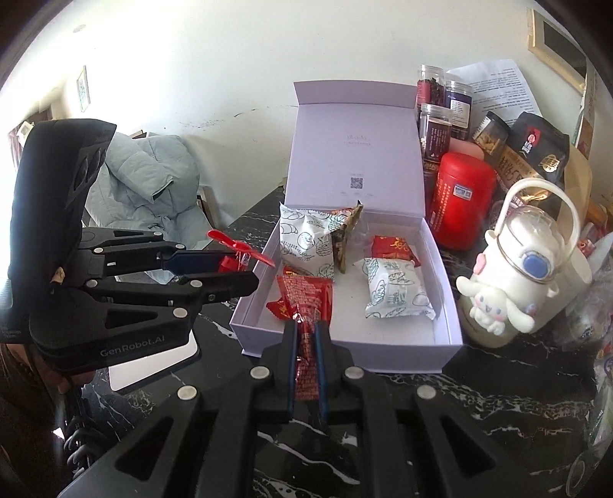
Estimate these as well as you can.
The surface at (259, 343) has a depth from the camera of 22.2 centimetres.
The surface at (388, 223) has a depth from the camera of 34.7 centimetres.
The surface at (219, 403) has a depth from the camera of 6.6 centimetres.
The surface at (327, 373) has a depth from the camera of 7.8 centimetres.
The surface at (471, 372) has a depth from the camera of 19.7 centimetres.
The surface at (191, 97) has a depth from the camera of 61.1 centimetres.
